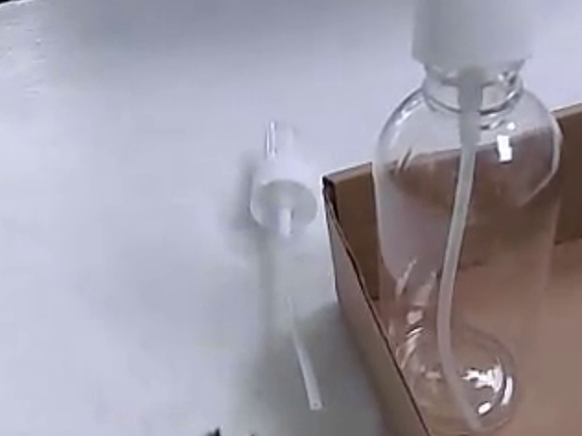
d(the surface at column 43, row 424, the capped bottle at column 466, row 245):
14.0 centimetres
the capped bottle at column 466, row 245 camera range:
18.4 centimetres
the surface at column 43, row 424 distance from lens:
24.5 centimetres
viewer distance to the surface at column 347, row 372:
24.7 centimetres
the surface at column 115, row 324 distance from viewpoint:
27.0 centimetres
more distant: the surface at column 310, row 271 or the surface at column 500, row 148:
The surface at column 310, row 271
